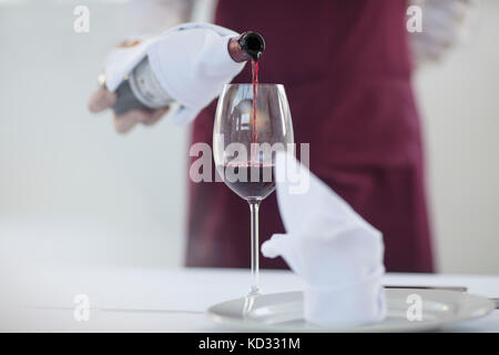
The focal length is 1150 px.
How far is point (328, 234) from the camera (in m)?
0.965
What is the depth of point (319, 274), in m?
0.977
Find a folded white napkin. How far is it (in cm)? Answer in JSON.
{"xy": [328, 250], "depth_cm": 96.9}
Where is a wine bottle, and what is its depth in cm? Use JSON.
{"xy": [152, 89], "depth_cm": 132.5}
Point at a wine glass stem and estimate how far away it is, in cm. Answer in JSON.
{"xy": [255, 247], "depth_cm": 118.6}
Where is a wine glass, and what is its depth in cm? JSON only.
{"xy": [251, 146], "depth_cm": 117.8}
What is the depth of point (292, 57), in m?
1.975
